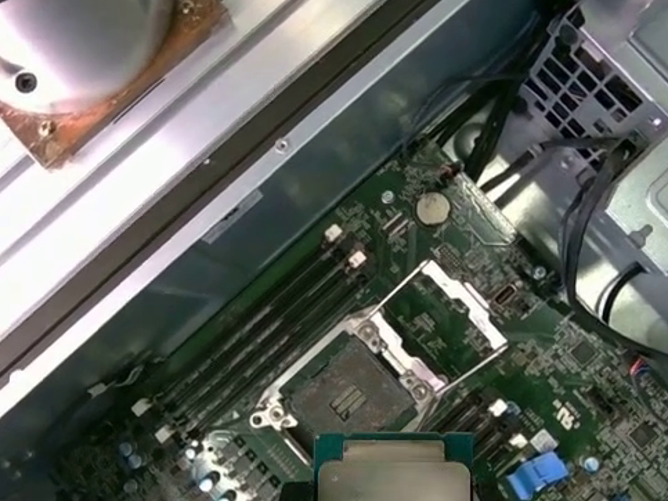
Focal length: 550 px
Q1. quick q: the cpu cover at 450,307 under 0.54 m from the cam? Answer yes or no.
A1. Yes.

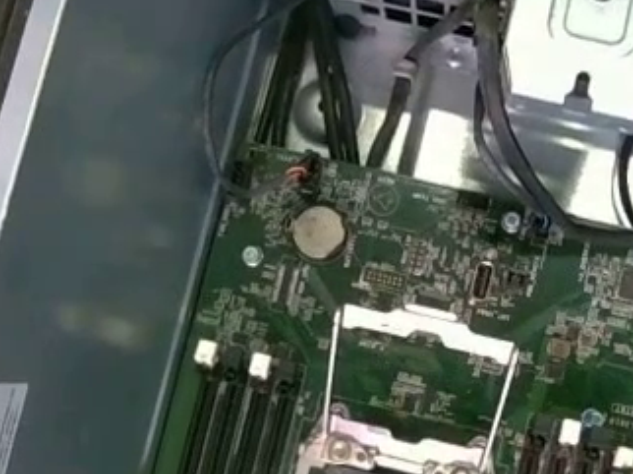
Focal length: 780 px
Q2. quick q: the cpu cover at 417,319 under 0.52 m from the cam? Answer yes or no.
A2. Yes.

